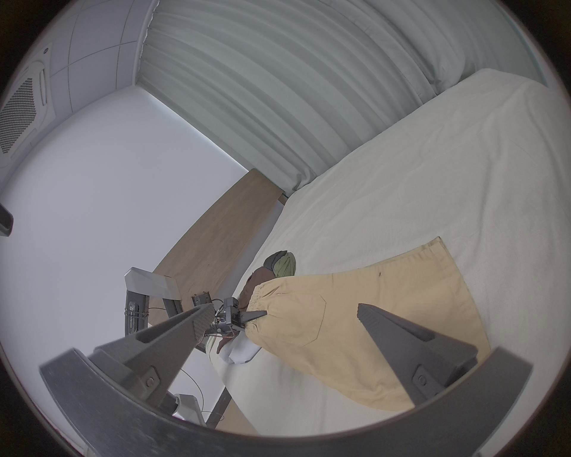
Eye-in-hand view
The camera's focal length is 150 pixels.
The spot at pixel <182, 211> has a depth from the camera of 101 cm.
The picture puts the spot at pixel <380, 254> at a depth of 32 cm.
Ranking the spot at pixel <279, 119> and the spot at pixel <315, 326> by depth, the farther comes out as the spot at pixel <279, 119>.
Between the spot at pixel <279, 119> and the spot at pixel <182, 211>, the distance is 103 cm.
